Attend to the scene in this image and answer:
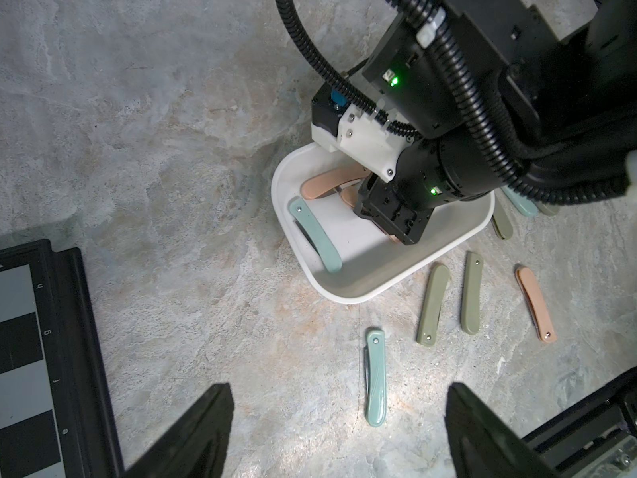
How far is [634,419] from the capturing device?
32.3 centimetres

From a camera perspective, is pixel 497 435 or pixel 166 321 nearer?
pixel 497 435

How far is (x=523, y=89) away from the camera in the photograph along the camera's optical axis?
0.409ft

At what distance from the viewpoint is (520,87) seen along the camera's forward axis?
0.124 m

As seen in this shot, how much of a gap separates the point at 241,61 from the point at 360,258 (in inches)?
11.53

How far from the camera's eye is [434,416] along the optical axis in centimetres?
30.6

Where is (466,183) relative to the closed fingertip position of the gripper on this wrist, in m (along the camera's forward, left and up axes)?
(0.091, -0.100, 0.089)

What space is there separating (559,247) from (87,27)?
2.263 ft

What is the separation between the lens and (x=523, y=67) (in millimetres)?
124

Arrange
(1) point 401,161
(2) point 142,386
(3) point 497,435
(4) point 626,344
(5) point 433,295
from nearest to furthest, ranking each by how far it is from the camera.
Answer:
(3) point 497,435 → (1) point 401,161 → (2) point 142,386 → (5) point 433,295 → (4) point 626,344

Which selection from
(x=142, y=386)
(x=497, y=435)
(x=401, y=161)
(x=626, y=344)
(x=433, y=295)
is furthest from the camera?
(x=626, y=344)

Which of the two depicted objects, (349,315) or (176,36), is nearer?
(349,315)

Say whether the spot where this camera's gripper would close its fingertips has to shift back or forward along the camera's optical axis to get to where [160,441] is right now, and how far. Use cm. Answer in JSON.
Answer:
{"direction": "back", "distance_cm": 2.3}

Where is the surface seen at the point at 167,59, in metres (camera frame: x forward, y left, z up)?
(0.357, 0.190, 0.213)

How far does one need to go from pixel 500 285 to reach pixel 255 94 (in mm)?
408

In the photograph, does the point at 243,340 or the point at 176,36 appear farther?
the point at 176,36

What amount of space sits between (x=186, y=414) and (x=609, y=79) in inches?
7.85

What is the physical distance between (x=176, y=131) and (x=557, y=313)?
552 mm

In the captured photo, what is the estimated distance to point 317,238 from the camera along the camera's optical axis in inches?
12.83

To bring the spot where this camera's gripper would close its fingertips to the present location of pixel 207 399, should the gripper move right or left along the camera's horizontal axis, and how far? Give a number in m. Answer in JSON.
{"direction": "left", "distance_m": 0.041}

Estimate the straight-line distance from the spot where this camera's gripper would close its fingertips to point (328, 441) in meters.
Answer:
0.248

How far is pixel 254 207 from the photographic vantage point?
33.1 cm

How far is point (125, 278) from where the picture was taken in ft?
0.978

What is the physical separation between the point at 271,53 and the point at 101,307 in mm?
356

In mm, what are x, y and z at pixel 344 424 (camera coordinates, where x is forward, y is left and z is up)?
(293, -30, -194)

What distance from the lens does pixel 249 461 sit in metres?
0.276

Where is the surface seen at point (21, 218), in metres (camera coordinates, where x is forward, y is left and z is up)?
(0.299, 0.306, 0.020)
